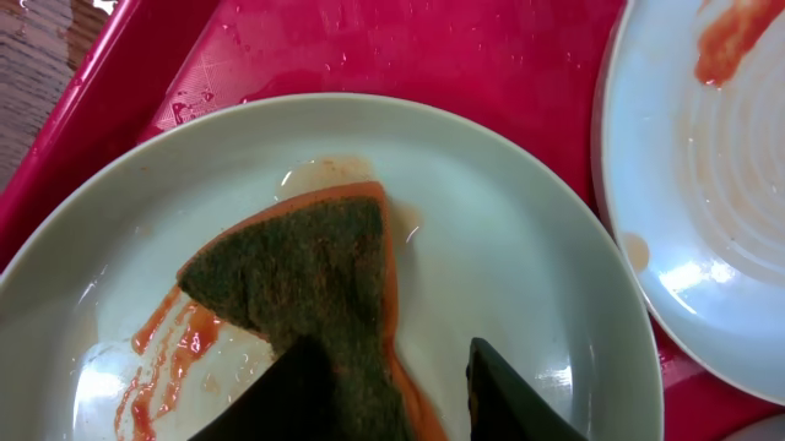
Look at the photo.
**In this wrist-cam shot, is the plate @ <516, 277> on the left or the right side of the fingers? Answer in a sentence.**
For the plate @ <516, 277>, it's right.

**Where is the dark scouring sponge left-right relative to the gripper fingers, and how far? Roughly is fine. Tell me briefly.**
Around 1 inch to the left.

**Before grasping, in my camera's picture, do I need to go up or down to point straight at the dark scouring sponge? Answer in a sentence.**
Go up.

